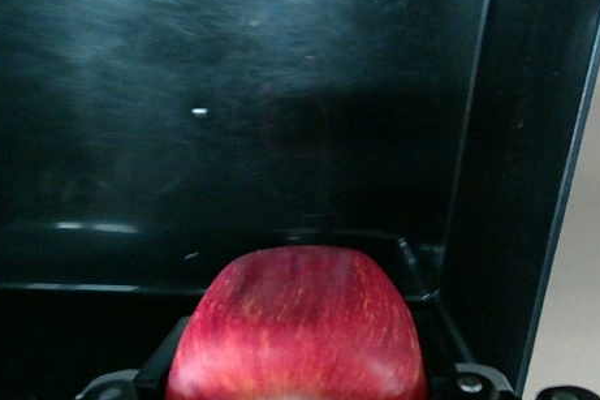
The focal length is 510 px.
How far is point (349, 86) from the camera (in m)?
0.281
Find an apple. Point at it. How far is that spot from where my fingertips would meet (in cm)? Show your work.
Where the fingertips would meet: at (308, 335), depth ≈ 16.4 cm
Apple: at (300, 360), depth ≈ 11.1 cm
Forward = object depth - fingertip depth = 11.1 - 16.4 = -5.3 cm
Right of the fingertips ≈ 0.2 cm
Down from the fingertips ≈ -1.5 cm
Total distance = √(forward² + right² + down²) = √((-5.3)² + 0.2² + (-1.5)²) = 5.5 cm
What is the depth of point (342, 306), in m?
0.123
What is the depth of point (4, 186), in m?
0.276
